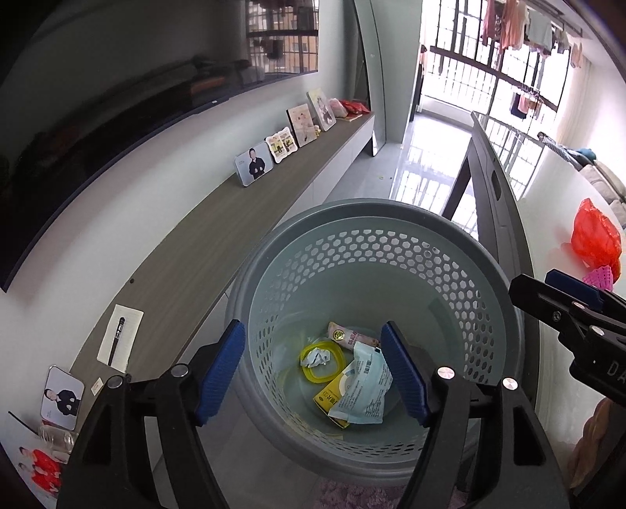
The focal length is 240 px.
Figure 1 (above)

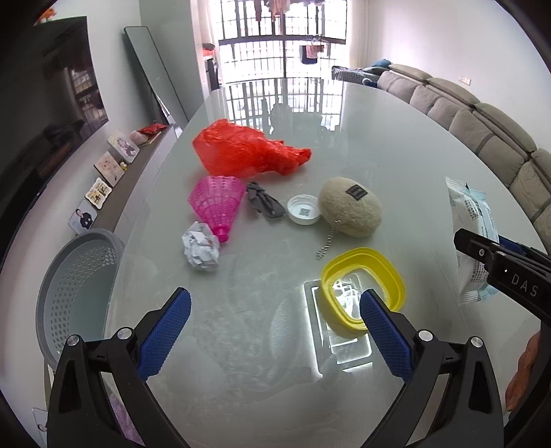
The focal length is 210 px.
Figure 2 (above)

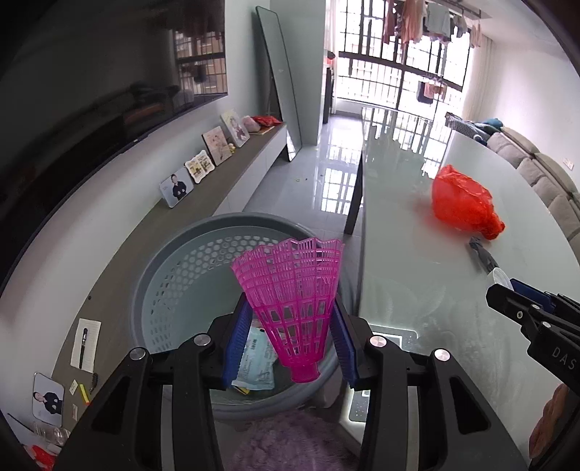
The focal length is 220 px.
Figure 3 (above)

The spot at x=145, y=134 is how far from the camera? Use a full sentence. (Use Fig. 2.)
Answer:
The spot at x=145, y=134 appears at a camera distance of 127.5cm.
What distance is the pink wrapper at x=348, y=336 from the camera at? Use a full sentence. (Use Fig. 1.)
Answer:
The camera is separated from the pink wrapper at x=348, y=336 by 37.7cm.
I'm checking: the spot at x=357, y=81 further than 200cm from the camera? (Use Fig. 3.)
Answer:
yes
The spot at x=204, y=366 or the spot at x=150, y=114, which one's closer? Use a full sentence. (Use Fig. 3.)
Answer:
In the comparison between the spot at x=150, y=114 and the spot at x=204, y=366, the closer to the camera is the spot at x=204, y=366.
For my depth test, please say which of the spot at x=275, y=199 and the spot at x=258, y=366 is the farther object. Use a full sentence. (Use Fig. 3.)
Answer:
When the spot at x=275, y=199 and the spot at x=258, y=366 are compared by camera distance, the farther is the spot at x=275, y=199.
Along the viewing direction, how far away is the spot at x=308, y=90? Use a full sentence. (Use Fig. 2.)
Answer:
The spot at x=308, y=90 has a depth from the camera of 68.1cm.
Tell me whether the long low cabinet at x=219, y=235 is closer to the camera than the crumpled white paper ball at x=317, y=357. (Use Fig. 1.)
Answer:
no
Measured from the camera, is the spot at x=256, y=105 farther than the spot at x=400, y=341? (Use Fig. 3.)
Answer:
yes
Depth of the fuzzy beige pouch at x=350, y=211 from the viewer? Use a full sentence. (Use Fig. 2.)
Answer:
The camera sees the fuzzy beige pouch at x=350, y=211 at a depth of 19.1cm.
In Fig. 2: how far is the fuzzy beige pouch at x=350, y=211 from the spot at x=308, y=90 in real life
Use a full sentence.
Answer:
Going straight from the spot at x=308, y=90 to the fuzzy beige pouch at x=350, y=211 covers 71.8cm.
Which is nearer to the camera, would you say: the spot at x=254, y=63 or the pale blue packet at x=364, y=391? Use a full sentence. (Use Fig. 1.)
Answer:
Between the spot at x=254, y=63 and the pale blue packet at x=364, y=391, the one that comes first in depth is the pale blue packet at x=364, y=391.
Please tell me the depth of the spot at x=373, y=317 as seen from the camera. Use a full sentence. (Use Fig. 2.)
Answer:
The camera is separated from the spot at x=373, y=317 by 8.9cm.
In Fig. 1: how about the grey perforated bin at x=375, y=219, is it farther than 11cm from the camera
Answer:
yes
